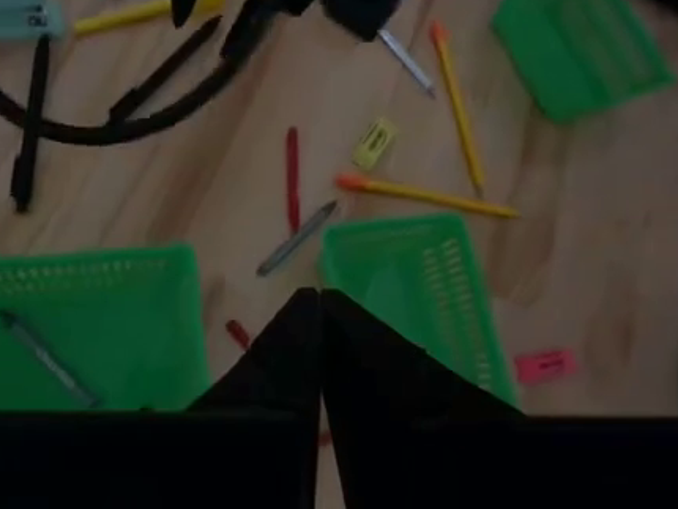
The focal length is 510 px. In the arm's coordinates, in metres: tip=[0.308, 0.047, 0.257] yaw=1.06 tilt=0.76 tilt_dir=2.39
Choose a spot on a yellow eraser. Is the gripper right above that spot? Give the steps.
Yellow eraser: at (379, 137)
Going straight down, the gripper lands at: (208, 399)
Offset right in the picture ≈ 0.135 m
Offset up in the picture ≈ 0.217 m
Picture right, in the arm's axes = (cos(yaw), sin(yaw)) = (cos(1.06), sin(1.06)) = (0.489, 0.872)
Picture up, in the arm's axes = (-sin(yaw), cos(yaw)) = (-0.872, 0.489)
Move = offset right · picture right + offset up · picture up = 0.135 · (0.489, 0.872) + 0.217 · (-0.872, 0.489) = (-0.123, 0.224) m
Target = tip + move = (0.308, 0.047) + (-0.123, 0.224) = (0.185, 0.271) m
Length of the move = √((-0.123)² + 0.224²) = 0.256 m
Lined up (within 0.02 m)? 0.256 ≥ 0.02, so no
